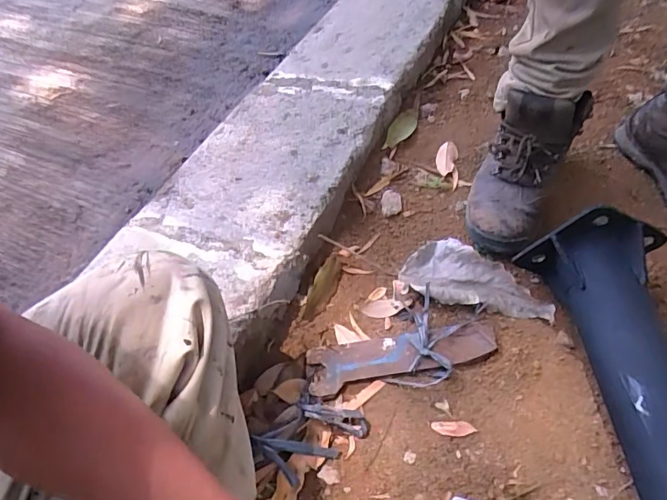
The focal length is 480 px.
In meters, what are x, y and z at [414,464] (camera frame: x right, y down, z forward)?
(0.094, 0.250, 0.557)

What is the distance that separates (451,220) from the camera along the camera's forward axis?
28.94 inches

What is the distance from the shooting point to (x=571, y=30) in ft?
1.891

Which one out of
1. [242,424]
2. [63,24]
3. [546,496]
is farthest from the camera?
[63,24]

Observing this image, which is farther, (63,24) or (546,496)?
(63,24)

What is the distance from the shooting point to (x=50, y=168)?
0.864 metres

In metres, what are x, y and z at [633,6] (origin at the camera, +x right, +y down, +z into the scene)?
(0.660, -0.536, 1.054)

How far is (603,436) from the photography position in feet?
1.855

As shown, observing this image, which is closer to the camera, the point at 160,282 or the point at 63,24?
the point at 160,282

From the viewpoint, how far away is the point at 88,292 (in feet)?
1.349

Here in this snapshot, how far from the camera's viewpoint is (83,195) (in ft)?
2.665

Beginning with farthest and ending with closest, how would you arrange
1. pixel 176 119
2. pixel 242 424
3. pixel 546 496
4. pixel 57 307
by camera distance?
pixel 176 119 → pixel 546 496 → pixel 242 424 → pixel 57 307

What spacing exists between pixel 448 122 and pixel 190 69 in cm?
57.8

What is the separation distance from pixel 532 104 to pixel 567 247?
0.187 m

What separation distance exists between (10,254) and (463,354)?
27.25 inches

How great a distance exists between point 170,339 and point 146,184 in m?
0.505

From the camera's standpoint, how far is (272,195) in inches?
27.20

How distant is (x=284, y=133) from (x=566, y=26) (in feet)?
1.397

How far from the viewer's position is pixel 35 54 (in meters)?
1.087

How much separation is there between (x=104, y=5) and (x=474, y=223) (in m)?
1.087

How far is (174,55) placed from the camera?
3.553 ft

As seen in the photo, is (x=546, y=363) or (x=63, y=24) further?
(x=63, y=24)

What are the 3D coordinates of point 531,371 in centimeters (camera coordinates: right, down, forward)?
(24.9, 15.3, 60.3)
